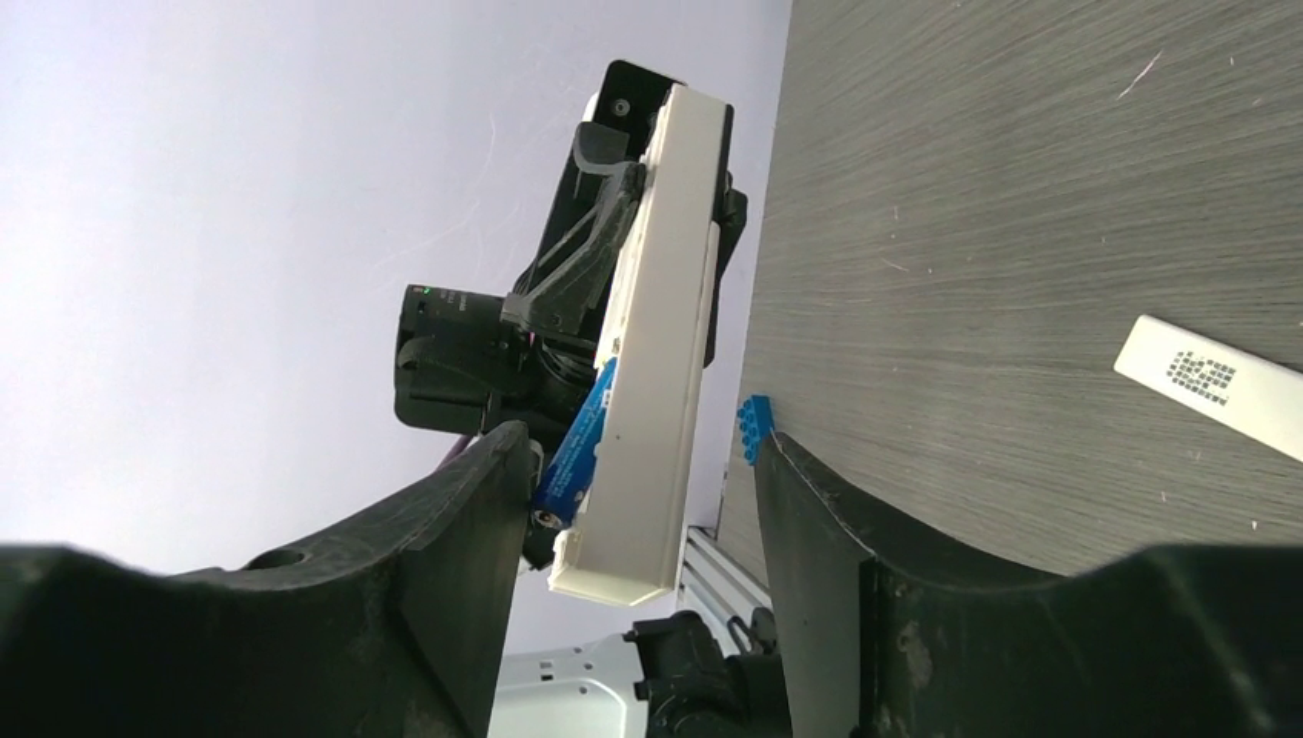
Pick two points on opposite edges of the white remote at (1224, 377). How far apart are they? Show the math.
Real size: about 2.9 cm
Edge pixels: (1206, 416), (1238, 350)
Apparent size = sqrt((1238 - 1206)^2 + (416 - 350)^2) = 73 px
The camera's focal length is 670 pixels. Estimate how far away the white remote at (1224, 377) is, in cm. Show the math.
Distance from the camera = focal length * real size / apparent size = 670 * 2.9 / 73 = 26.6 cm
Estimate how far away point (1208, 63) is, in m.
0.292
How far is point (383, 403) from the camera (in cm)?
71.1
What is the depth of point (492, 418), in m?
0.344
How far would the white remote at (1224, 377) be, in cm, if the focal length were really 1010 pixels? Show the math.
Distance from the camera = focal length * real size / apparent size = 1010 * 2.9 / 73 = 40.1 cm
